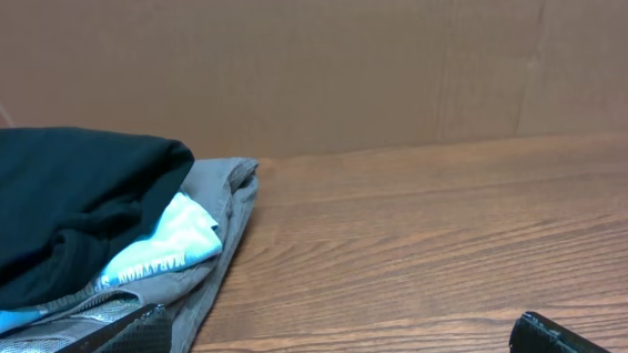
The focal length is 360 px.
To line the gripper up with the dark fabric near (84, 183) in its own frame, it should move 0.21 meters left and 0.04 meters down.
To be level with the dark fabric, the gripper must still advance 0.19 meters.
